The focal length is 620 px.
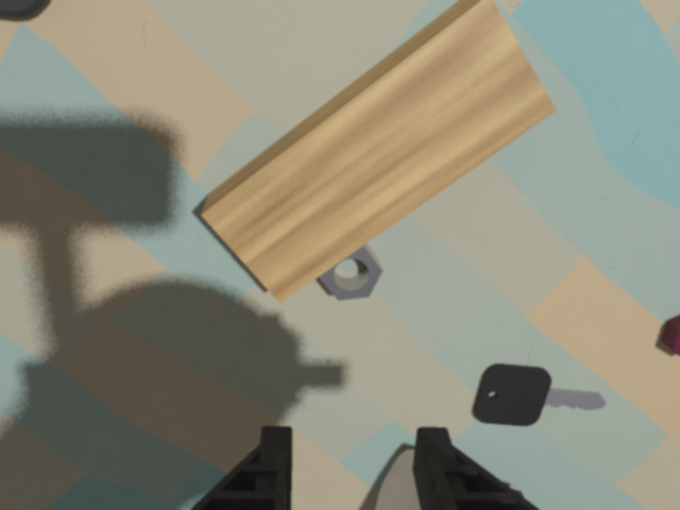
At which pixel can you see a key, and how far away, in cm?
(524, 395), 25.3 cm

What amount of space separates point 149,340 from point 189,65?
103 millimetres

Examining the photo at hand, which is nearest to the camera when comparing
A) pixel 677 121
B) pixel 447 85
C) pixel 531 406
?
pixel 447 85

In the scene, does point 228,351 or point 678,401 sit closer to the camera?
point 228,351

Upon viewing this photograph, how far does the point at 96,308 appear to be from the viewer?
224 millimetres

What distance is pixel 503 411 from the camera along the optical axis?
0.255m

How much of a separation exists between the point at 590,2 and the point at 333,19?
0.080 metres

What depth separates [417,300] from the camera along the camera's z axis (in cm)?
23.4

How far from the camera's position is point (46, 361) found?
0.232m

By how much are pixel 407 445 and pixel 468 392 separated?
3.5 cm

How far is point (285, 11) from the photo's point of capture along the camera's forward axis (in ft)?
0.619

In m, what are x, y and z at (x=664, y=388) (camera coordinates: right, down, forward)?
(0.133, 0.055, 0.260)

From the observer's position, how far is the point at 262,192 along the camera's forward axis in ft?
0.622

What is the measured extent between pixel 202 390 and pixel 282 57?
5.15 inches

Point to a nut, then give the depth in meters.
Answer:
(357, 282), 0.223 meters

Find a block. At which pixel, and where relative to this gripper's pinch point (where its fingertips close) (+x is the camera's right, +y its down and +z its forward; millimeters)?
(379,148), offset (9, -69, 70)

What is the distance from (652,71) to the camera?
206 millimetres

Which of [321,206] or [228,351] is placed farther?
[228,351]

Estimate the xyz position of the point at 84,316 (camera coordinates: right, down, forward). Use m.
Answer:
(-0.095, 0.023, 0.225)

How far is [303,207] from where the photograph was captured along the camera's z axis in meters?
0.193
